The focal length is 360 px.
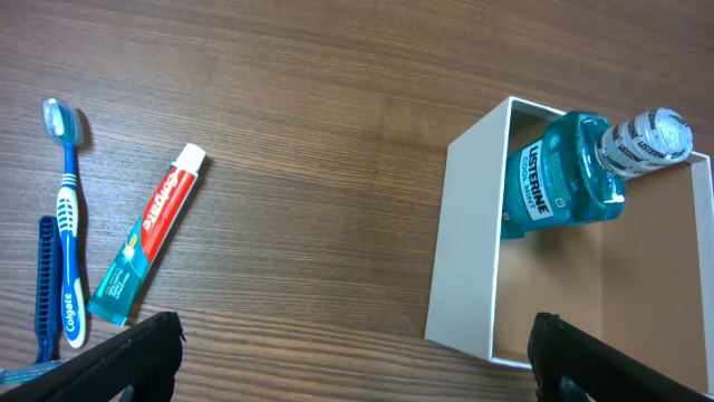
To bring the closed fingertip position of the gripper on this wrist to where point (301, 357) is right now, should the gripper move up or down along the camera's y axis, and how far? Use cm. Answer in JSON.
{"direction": "down", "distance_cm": 9.1}

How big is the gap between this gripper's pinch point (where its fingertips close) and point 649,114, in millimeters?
202

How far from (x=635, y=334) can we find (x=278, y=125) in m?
0.370

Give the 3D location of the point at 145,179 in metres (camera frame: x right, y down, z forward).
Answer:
(-0.175, -0.019, 0.297)

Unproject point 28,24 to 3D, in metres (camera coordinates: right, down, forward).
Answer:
(-0.281, -0.152, 0.307)

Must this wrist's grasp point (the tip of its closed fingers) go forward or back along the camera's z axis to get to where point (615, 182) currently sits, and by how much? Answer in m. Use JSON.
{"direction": "forward", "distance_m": 0.128}

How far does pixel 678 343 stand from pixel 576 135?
197mm

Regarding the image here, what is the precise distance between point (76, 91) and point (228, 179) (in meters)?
0.146

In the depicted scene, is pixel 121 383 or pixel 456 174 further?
pixel 456 174

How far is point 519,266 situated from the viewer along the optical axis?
1.141ft

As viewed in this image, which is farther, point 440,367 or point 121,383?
point 440,367

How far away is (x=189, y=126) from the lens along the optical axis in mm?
315

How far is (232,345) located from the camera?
0.282 m

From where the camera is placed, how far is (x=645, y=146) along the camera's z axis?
0.629 feet

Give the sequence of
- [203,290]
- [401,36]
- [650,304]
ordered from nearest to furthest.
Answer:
[203,290] < [650,304] < [401,36]

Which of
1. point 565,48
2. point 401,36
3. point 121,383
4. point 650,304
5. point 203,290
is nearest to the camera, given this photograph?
point 121,383

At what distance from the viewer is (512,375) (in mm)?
322

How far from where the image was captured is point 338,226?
321 millimetres

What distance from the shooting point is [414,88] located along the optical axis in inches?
14.59

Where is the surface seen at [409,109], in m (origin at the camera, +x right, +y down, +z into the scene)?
(0.053, -0.092, 0.363)

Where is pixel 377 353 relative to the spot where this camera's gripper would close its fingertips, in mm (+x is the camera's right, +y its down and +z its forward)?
(18, 93, 207)

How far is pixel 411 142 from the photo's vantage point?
1.165 feet

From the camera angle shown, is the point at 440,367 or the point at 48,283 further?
the point at 440,367

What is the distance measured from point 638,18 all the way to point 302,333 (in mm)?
563

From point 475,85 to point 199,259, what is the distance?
1.056 feet

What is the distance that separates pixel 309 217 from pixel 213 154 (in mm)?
99

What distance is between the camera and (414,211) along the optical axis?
0.339 metres
